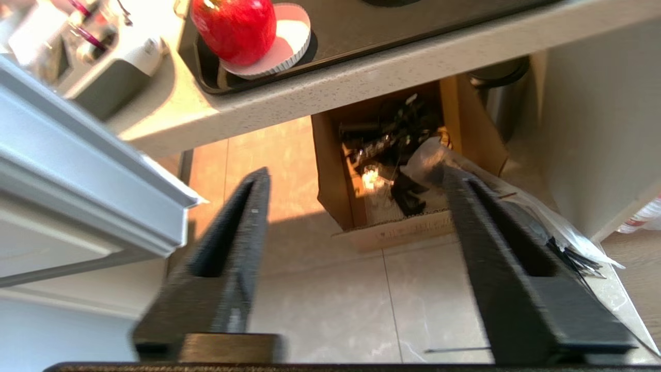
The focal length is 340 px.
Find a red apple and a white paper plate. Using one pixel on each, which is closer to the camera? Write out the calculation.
Red apple: pixel (235, 22), depth ≈ 30.2 cm
White paper plate: pixel (287, 49), depth ≈ 34.0 cm
Comparison: 30.2 < 34.0
Answer: red apple
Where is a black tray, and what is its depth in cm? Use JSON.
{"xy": [359, 27], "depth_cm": 34.8}
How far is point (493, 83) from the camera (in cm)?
104.1
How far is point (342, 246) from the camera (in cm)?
119.0
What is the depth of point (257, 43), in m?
0.325
